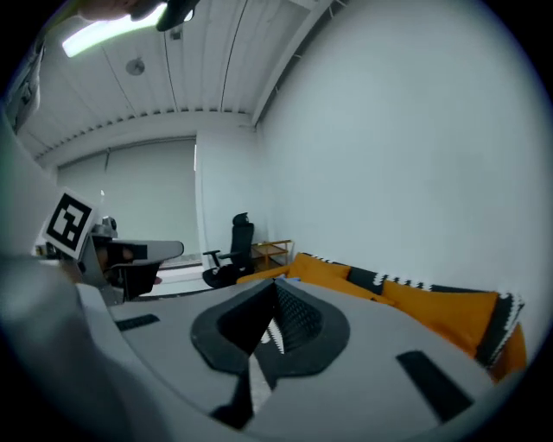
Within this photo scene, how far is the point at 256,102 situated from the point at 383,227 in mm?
2371

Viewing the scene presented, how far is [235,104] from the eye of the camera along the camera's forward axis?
5.440ft

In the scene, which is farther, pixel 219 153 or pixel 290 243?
pixel 219 153

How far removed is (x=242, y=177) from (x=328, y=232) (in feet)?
5.088

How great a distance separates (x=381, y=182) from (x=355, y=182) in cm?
16.9

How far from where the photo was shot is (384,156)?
0.542m

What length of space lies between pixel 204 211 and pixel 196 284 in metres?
1.081

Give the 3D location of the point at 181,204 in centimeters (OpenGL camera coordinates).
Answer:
(-143.2, 18.9, -172.2)

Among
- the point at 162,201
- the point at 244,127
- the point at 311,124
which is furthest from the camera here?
the point at 244,127

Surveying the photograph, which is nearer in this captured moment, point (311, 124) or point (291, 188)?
point (311, 124)

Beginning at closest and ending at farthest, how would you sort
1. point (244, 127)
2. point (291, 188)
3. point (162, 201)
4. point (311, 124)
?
point (311, 124)
point (291, 188)
point (162, 201)
point (244, 127)

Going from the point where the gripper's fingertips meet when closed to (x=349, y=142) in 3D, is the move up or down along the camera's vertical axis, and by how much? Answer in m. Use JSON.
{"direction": "up", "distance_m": 0.537}

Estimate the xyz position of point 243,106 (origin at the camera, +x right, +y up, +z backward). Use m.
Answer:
(-0.533, 1.822, -1.745)

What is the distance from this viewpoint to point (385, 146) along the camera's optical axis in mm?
523

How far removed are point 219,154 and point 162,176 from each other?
37.93 inches

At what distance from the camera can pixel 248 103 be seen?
168.5cm

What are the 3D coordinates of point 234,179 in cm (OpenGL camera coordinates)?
(-63.0, 57.9, -191.8)

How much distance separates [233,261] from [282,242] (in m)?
0.728

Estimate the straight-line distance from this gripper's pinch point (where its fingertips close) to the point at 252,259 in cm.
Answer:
186.6

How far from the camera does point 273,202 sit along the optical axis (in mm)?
1814

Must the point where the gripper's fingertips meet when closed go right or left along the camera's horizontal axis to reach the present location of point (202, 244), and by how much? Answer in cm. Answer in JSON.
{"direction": "left", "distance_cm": 103.6}

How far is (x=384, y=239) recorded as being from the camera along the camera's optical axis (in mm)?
593

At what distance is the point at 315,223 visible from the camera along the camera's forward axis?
110.6 cm

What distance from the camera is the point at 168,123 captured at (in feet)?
4.696

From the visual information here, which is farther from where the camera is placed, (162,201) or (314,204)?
(162,201)

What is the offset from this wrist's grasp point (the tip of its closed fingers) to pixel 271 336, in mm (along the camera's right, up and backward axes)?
(-15, -640, -490)

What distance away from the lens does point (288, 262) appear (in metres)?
1.560
